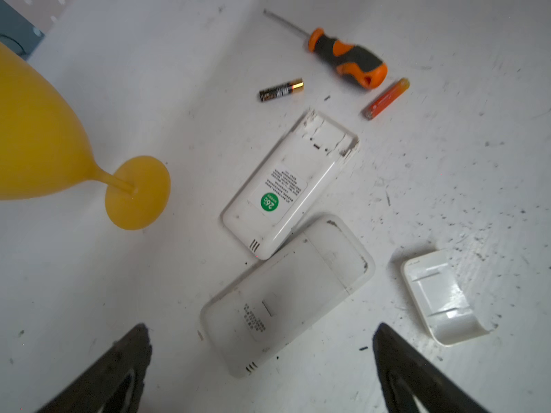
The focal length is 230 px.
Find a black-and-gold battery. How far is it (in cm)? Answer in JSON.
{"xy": [293, 86], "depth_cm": 22.4}
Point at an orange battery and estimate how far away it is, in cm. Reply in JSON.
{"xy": [378, 105], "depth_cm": 20.1}
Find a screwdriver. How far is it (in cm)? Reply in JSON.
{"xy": [357, 65], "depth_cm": 19.9}
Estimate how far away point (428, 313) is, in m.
0.164
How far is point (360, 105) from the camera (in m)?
0.214
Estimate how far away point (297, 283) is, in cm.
17.5
